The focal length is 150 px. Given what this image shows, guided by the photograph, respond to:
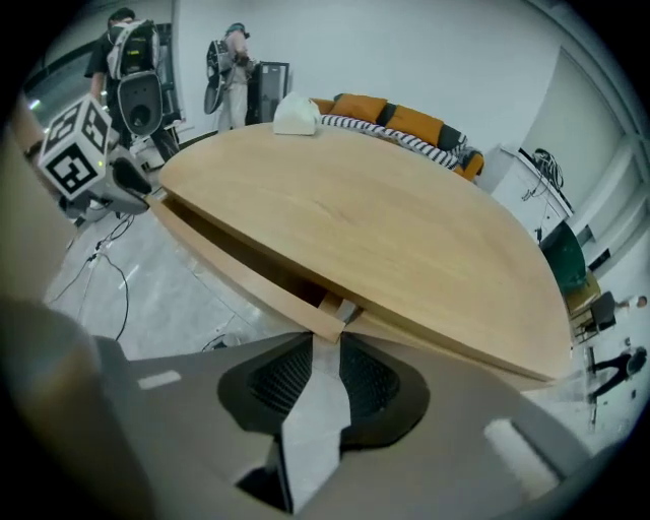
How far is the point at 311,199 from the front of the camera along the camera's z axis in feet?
0.468

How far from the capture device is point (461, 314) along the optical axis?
89 millimetres

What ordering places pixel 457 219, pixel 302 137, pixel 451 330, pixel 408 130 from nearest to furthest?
pixel 451 330
pixel 457 219
pixel 302 137
pixel 408 130

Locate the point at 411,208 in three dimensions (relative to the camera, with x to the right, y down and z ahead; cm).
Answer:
(9.7, -5.6, 15.8)

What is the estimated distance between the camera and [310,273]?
101mm

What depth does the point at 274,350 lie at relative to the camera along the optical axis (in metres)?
0.073

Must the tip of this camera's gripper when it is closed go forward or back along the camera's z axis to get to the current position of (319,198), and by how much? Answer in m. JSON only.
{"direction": "forward", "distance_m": 0.038}

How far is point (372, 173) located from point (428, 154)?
1253mm

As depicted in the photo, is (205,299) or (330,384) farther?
(205,299)

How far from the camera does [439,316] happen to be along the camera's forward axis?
87 mm

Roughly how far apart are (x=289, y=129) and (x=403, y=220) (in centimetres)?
33.2

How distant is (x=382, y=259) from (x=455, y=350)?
9.4 cm

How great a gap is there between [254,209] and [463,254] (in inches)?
8.26

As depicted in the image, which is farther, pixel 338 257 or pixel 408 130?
pixel 408 130

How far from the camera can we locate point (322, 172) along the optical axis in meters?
0.181

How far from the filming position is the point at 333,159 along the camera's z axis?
0.212 metres

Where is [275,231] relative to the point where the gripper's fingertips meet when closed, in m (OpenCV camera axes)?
(-0.033, -0.074, 0.007)

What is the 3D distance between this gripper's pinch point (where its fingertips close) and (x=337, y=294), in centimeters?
3.0

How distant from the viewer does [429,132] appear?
1.029 m

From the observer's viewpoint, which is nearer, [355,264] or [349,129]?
[355,264]

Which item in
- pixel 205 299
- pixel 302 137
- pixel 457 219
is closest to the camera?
pixel 457 219

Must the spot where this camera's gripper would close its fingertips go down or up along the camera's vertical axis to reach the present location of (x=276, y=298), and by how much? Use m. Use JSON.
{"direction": "up", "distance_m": 0.024}

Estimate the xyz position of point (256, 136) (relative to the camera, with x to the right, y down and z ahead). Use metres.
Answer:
(-0.163, -0.278, 0.278)

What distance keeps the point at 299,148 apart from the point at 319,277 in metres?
0.247

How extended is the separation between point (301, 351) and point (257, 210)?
0.386ft

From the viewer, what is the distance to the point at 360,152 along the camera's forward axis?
25.6cm

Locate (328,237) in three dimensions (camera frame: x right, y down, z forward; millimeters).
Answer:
(1, -16, 116)
